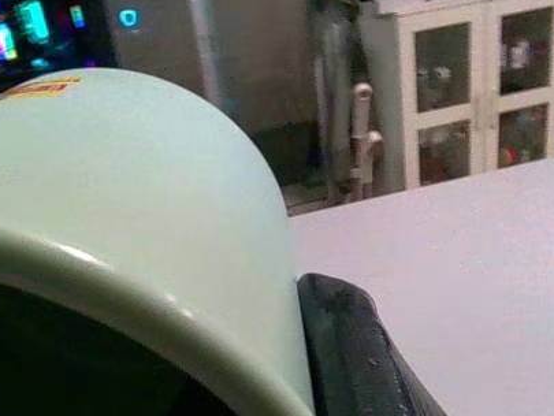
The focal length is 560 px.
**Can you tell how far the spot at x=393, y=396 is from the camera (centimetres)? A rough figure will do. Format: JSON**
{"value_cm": 6}

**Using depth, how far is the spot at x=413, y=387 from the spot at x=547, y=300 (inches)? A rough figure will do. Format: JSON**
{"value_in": 17}

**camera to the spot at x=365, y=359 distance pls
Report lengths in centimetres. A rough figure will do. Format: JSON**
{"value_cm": 6}

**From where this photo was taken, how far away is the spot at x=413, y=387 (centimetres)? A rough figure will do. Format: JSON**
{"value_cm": 6}

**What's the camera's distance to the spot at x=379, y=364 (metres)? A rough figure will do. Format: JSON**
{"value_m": 0.06}

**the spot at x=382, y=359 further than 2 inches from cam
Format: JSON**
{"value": true}

